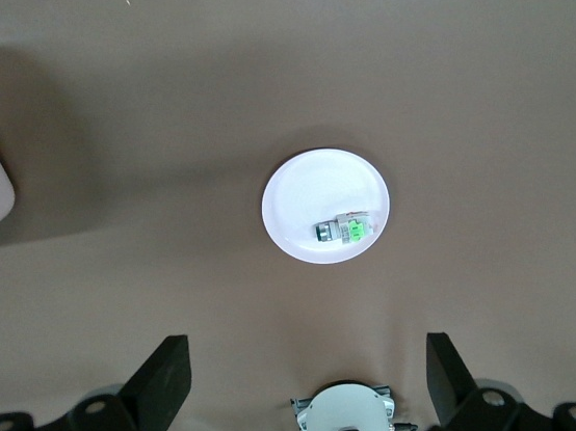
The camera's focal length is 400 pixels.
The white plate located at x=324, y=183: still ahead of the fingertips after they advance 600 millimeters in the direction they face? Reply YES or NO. NO.
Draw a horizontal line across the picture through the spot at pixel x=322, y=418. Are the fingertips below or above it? Above.
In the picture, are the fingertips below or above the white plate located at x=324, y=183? Below.
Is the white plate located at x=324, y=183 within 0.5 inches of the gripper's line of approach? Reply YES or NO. NO.
